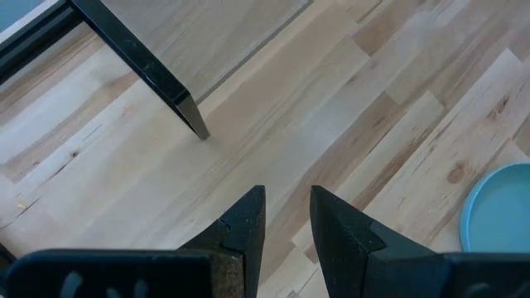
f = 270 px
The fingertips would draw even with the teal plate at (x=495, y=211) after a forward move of 8.8 inches.
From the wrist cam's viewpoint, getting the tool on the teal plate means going down.
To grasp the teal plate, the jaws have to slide right.
